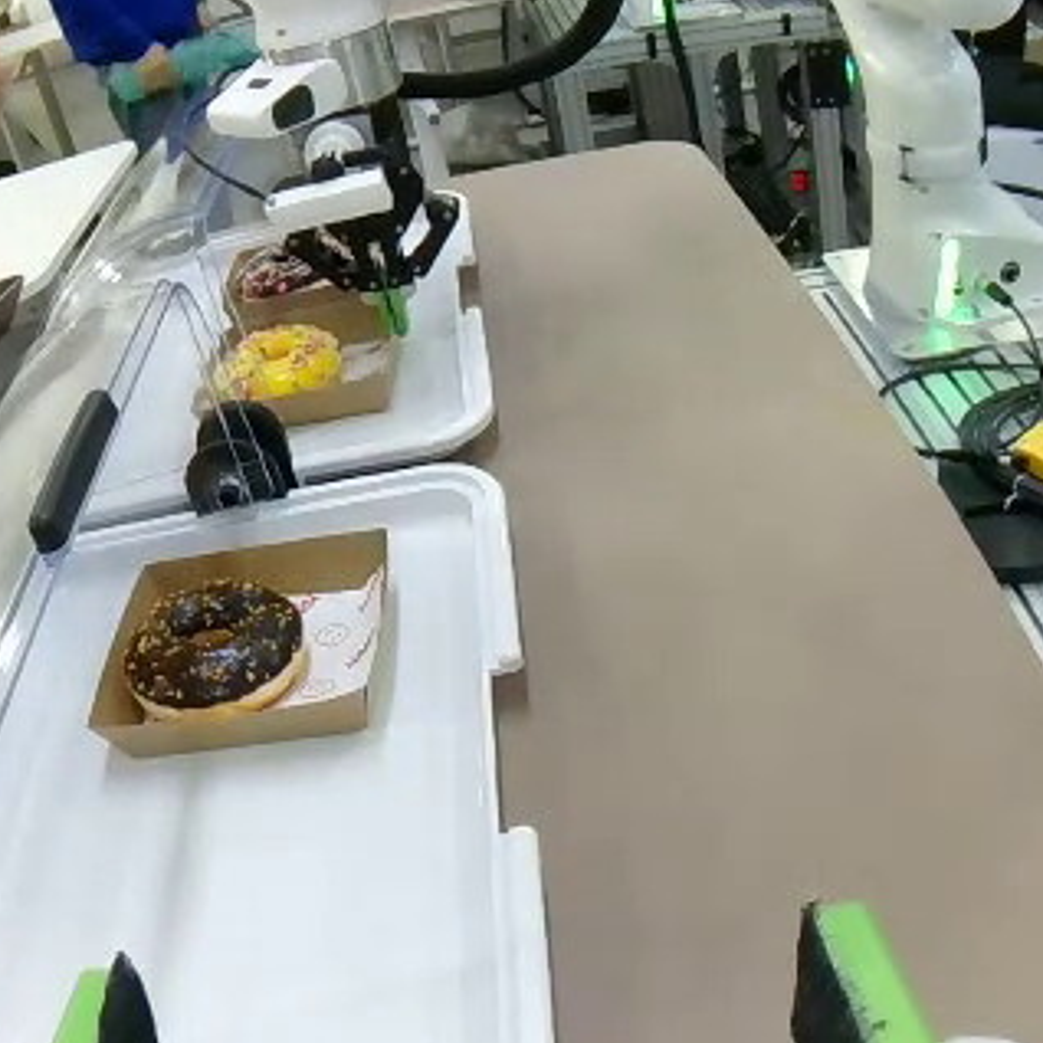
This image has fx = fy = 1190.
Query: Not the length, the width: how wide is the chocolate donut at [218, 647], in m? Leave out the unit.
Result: 0.094
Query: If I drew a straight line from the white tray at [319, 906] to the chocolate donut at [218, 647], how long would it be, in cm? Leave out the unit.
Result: 15.8
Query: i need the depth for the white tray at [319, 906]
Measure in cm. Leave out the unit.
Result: 48.3
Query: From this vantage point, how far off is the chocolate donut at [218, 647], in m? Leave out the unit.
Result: 0.588
